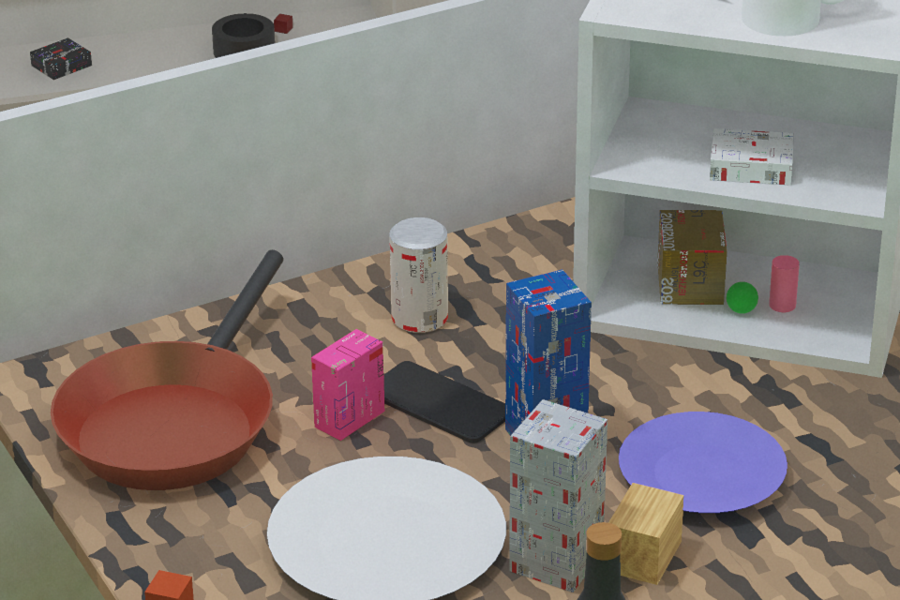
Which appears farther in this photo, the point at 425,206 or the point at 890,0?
the point at 425,206

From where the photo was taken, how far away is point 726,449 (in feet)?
9.06

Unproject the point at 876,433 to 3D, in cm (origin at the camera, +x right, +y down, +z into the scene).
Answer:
(46.5, 14.6, 279.0)

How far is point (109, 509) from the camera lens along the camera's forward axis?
268.8 centimetres

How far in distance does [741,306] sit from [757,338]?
47 millimetres

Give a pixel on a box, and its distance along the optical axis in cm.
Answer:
[348,384], 275.8 cm

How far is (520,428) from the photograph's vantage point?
2.51 meters

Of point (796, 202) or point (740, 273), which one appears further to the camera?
point (740, 273)

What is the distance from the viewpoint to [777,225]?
303.6 centimetres

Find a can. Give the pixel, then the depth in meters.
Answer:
(419,275), 2.911 meters

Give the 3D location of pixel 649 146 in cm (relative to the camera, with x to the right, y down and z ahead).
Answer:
(22.6, -17.4, 290.1)

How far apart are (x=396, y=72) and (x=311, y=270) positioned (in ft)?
0.89

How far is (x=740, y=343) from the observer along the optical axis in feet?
9.54

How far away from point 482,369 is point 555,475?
0.41 m

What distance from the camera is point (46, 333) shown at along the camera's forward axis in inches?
117.44

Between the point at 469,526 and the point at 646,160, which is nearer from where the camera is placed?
the point at 469,526

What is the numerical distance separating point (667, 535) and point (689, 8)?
23.08 inches

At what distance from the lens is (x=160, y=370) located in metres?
2.87

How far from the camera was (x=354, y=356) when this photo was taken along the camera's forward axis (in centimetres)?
275.4
